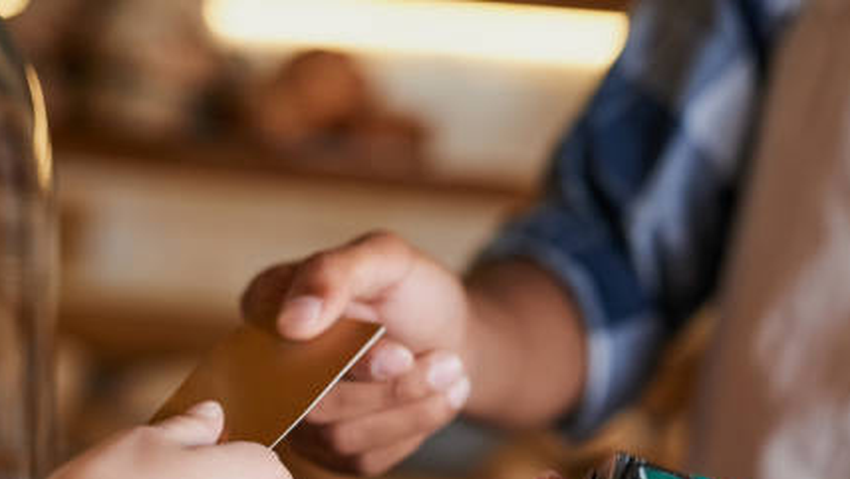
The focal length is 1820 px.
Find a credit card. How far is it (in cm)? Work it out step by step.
Pixel: (271, 378)
Endpoints: (153, 420), (384, 330)
Size in the image = sqrt((384 - 153)^2 + (420 - 330)^2) = 248 px
Physical size ≈ 7.9 cm
Depth = focal length * physical size / size in the image = 1820 * 7.9 / 248 = 58.0 cm
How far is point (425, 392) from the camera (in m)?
0.68
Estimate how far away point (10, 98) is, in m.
0.67
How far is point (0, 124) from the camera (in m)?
0.68
